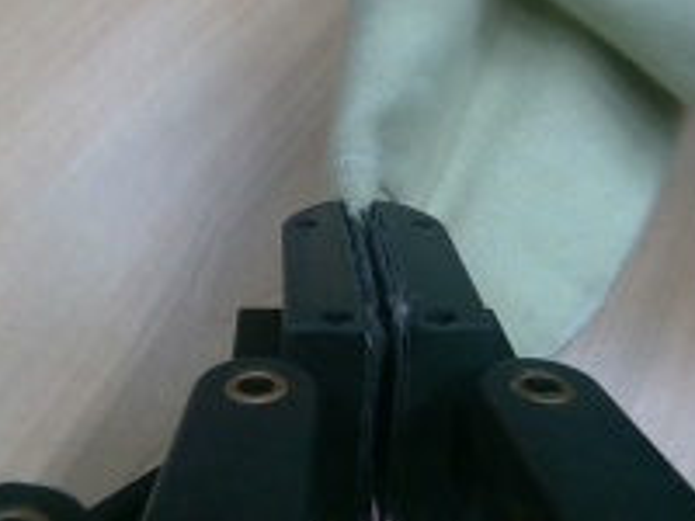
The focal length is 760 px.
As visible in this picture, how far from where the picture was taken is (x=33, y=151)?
0.18m

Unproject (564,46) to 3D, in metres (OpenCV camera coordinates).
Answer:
(0.037, -0.037, 0.133)

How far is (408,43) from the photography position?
0.392 ft

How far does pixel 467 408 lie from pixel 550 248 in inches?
1.90

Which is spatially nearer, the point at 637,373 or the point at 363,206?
the point at 363,206

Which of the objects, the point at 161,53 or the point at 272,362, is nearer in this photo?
the point at 272,362

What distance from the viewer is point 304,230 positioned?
105mm

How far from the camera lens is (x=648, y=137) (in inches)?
5.09

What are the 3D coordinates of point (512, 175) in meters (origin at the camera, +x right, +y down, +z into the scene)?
(0.026, -0.014, 0.123)

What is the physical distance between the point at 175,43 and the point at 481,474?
17.1 cm

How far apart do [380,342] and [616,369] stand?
121 millimetres

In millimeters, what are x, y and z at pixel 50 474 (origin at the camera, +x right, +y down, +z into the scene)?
(-60, 43, 149)

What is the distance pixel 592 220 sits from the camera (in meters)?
0.12

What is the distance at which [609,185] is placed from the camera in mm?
124

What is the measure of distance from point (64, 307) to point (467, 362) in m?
0.12

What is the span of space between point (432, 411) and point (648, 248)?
0.479ft

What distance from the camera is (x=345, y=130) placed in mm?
115

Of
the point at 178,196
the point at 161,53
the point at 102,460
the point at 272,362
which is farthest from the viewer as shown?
the point at 161,53

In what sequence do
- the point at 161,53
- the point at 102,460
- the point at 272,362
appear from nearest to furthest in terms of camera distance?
1. the point at 272,362
2. the point at 102,460
3. the point at 161,53

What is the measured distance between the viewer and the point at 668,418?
0.18 meters

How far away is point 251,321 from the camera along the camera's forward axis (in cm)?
9.6

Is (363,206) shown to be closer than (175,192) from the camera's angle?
Yes

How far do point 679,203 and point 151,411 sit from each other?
6.05 inches
